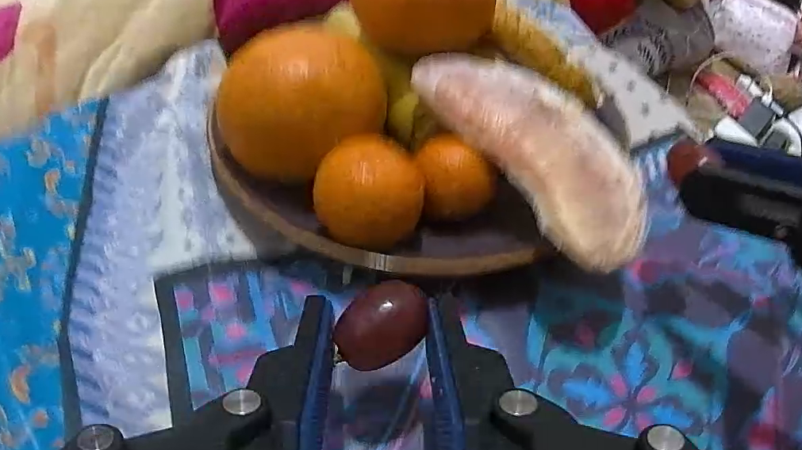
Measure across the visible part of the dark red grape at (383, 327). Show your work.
Actual size ≈ 1.9 cm
Edge pixels: (359, 295), (404, 355)
Apparent size = sqrt((404 - 359)^2 + (355 - 295)^2) = 75 px
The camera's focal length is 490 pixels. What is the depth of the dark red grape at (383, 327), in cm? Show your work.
Distance = focal length * actual size / apparent size = 490 * 1.9 / 75 = 12.4 cm
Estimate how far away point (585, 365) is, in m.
0.150
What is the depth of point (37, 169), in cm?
19.6
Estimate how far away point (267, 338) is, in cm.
15.7
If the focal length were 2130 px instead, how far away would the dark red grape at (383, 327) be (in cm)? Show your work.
Distance = focal length * actual size / apparent size = 2130 * 1.9 / 75 = 54.0 cm
